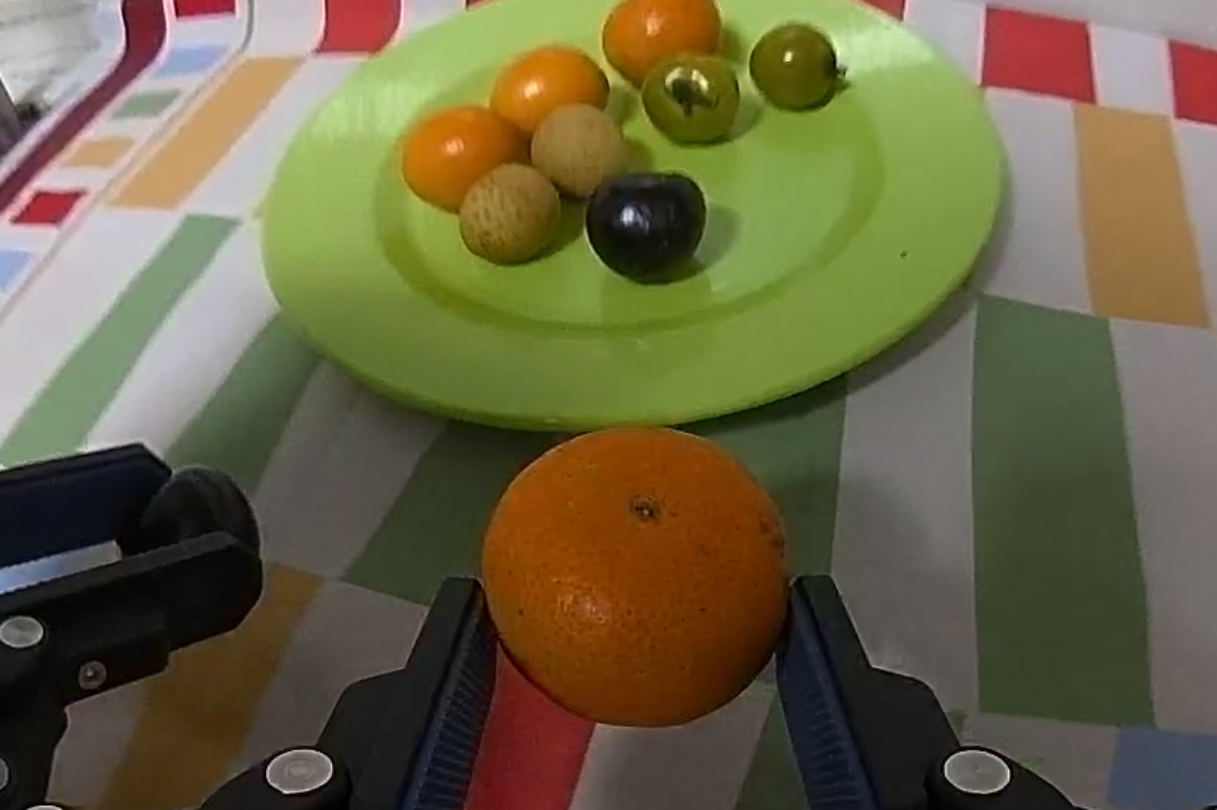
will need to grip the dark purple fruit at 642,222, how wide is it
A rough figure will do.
3 cm.
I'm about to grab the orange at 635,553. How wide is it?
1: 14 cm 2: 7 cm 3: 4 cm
3: 4 cm
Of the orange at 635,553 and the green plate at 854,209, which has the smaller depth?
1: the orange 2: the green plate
1: the orange
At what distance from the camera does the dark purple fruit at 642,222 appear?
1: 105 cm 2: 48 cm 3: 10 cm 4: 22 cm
4: 22 cm
